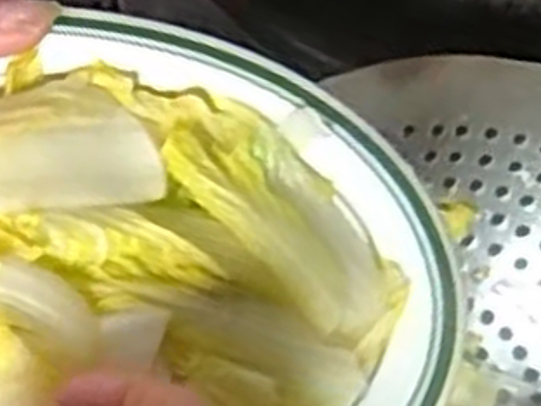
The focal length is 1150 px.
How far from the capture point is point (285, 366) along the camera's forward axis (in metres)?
0.344

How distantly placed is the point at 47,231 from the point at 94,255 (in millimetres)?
16

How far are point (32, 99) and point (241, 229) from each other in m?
0.075

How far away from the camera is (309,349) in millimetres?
349

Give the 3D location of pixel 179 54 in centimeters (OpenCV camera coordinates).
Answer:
(-2.9, -4.6, 36.2)

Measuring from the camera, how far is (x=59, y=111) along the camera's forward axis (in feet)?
1.128

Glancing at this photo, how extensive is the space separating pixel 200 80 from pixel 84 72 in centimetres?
3.7

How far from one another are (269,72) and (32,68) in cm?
7.4

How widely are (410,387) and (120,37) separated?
0.137 meters

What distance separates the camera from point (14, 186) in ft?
1.077

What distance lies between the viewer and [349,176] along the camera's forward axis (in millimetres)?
368

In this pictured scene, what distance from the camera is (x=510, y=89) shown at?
0.511 metres

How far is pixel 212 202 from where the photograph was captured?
349 mm

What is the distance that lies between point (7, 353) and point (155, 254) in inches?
2.06

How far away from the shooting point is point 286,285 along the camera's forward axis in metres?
0.352

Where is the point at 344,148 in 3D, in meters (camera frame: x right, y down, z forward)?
(0.022, -0.017, 0.367)

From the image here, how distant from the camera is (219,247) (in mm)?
346

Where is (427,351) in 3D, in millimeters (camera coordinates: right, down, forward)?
(46, 44, 358)
